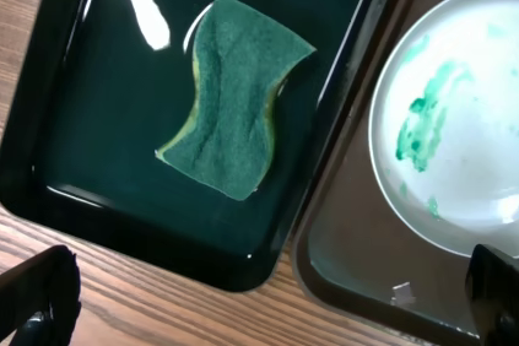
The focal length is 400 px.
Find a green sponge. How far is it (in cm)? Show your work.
Position in the image: (249, 50)
Edge pixels: (200, 182), (264, 16)
Span in pixels = sqrt((264 - 200)^2 + (182 - 16)^2) = 178 px
True span ≈ 11.2 cm
Depth = focal length * true span / span in pixels = 400 * 11.2 / 178 = 25.2 cm
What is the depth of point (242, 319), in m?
0.306
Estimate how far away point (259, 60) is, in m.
0.243
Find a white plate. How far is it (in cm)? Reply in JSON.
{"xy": [513, 93], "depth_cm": 27.7}
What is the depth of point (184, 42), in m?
0.269
